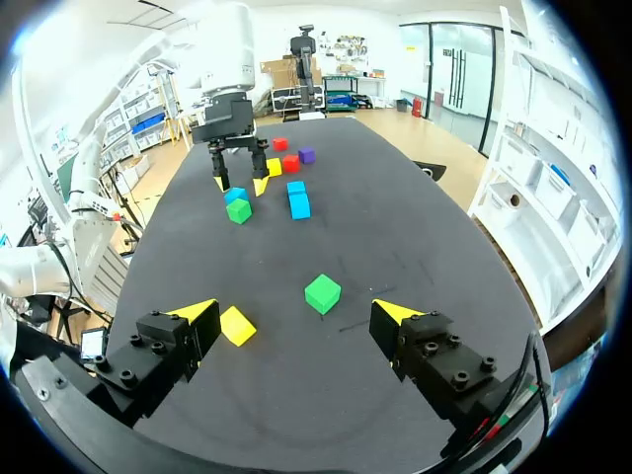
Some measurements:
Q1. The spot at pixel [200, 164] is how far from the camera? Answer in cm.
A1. ~56.8 centimetres

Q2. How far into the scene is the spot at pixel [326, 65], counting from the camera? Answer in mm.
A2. ~3412 millimetres

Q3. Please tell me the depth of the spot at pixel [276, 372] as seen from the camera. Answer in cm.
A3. ~18.5 centimetres

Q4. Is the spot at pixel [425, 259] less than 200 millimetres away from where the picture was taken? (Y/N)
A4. N

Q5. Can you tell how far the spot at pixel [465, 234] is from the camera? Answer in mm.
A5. ~297 millimetres

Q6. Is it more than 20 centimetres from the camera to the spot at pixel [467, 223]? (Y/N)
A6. Y

